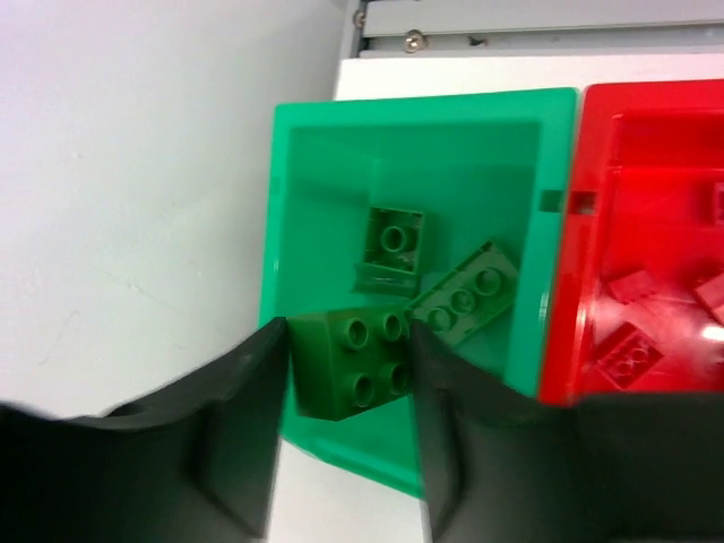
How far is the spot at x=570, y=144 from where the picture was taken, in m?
0.131
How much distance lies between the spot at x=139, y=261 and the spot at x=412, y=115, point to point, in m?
0.187
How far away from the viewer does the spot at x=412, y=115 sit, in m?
0.160
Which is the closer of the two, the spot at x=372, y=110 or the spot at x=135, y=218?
spot at x=372, y=110
